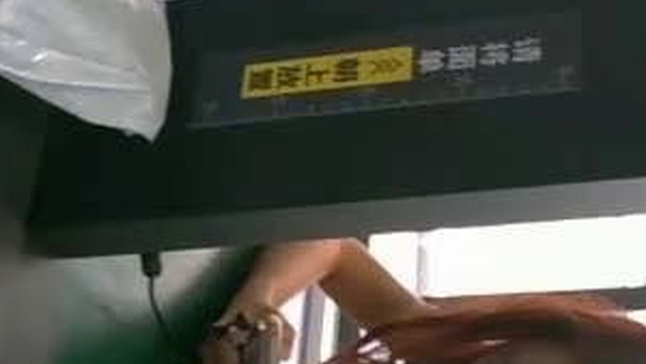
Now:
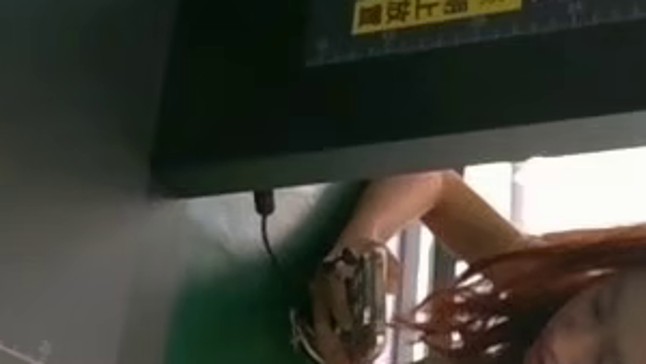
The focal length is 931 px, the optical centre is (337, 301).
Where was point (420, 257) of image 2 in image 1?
[320, 320]
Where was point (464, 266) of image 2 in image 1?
[362, 331]
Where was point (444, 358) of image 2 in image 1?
out of view
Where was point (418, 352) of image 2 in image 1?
out of view
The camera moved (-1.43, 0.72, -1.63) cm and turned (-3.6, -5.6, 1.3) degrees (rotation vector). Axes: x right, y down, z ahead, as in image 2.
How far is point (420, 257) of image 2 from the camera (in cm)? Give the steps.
In image 1: (320, 320)
Lens distortion: small
With the camera's turn undone = (320, 320) rotated by (3.6, 5.6, -1.3) degrees = (411, 261)
Disparity in x = 411 - 420 = -9 px, too small to triangulate
Depth by eye ≈ 99.8 cm
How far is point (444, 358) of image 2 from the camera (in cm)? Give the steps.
In image 1: out of view, so can't triangulate
Depth by eye ≈ 95.1 cm
